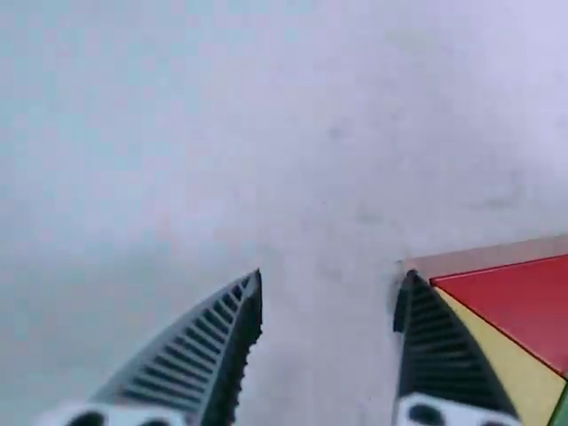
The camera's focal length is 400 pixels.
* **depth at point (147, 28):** 17.3 centimeters
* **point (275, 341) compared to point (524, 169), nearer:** point (275, 341)
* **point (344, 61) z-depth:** 18.3 centimeters
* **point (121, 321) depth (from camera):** 15.2 centimeters
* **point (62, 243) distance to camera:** 15.4 centimeters
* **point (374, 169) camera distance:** 17.6 centimeters
